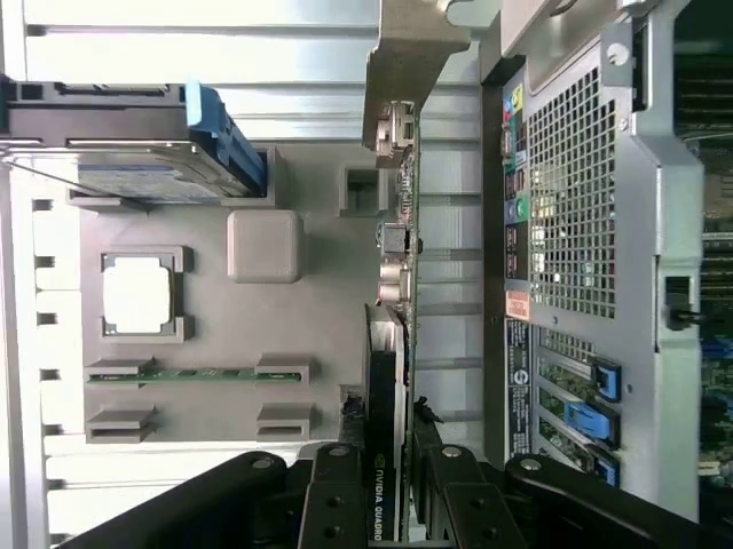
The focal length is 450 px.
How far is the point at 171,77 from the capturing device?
1.033ft

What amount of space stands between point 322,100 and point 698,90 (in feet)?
0.865

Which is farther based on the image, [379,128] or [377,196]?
[377,196]

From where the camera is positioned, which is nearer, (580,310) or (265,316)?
(580,310)

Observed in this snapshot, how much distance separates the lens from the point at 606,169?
19.2 cm

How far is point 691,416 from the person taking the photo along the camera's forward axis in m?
0.165

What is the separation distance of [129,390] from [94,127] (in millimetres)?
211

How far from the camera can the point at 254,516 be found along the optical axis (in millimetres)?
93

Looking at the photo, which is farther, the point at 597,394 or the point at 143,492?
the point at 143,492

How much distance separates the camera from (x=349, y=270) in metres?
0.321

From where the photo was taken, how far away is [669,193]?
0.528 ft

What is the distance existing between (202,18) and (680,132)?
1.136ft

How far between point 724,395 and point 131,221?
44.0 centimetres

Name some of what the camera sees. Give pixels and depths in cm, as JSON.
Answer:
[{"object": "gpu", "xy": [387, 388], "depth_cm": 13.3}, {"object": "grey holder fixture", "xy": [320, 333], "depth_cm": 32.2}]

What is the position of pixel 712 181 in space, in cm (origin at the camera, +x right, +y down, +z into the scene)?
(24.6, -7.0, 31.6)

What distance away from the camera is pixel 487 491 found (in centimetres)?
8.7

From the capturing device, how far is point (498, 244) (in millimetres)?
312

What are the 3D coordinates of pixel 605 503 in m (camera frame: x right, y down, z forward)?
(0.046, 0.043, 0.085)
